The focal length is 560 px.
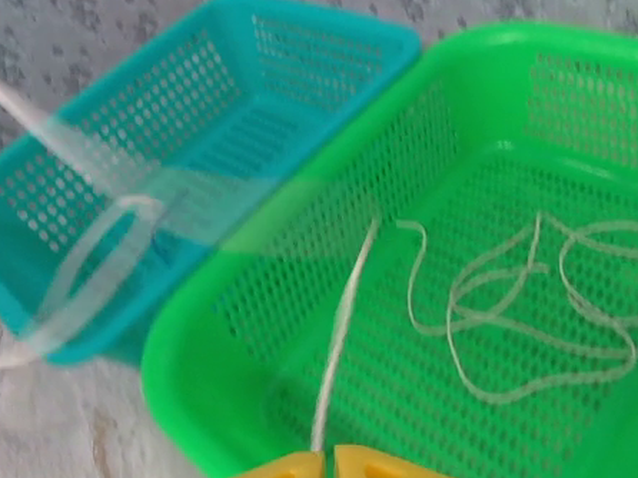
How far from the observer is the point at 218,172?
55.6cm

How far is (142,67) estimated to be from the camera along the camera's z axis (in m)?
0.535

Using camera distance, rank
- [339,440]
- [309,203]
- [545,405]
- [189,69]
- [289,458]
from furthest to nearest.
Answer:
[189,69] > [309,203] > [339,440] > [545,405] > [289,458]

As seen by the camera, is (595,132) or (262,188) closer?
(262,188)

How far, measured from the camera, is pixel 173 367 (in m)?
0.309

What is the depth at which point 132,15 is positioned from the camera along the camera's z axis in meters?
0.725

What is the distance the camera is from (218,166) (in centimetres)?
56.2

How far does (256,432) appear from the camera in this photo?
34.9 centimetres

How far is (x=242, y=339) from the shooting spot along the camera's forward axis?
0.363 m

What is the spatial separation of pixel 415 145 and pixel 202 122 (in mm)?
260

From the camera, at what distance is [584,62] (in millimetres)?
393

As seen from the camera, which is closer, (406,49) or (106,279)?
(406,49)

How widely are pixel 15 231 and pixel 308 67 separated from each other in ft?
1.004

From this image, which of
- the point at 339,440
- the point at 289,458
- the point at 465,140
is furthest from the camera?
the point at 465,140

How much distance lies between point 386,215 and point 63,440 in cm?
29.4

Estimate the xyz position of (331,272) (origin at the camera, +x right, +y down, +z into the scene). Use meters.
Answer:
(0.009, 0.025, 0.404)

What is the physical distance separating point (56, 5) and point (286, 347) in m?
0.516

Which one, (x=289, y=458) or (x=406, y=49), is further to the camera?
(x=406, y=49)

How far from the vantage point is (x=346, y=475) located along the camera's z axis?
0.254 feet

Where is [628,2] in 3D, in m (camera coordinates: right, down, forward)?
(0.258, -0.197, 0.467)

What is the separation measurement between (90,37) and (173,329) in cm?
51.8

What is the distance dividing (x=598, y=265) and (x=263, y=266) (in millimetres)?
225

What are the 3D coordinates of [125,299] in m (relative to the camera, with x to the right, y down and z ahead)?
(-0.164, 0.052, 0.471)
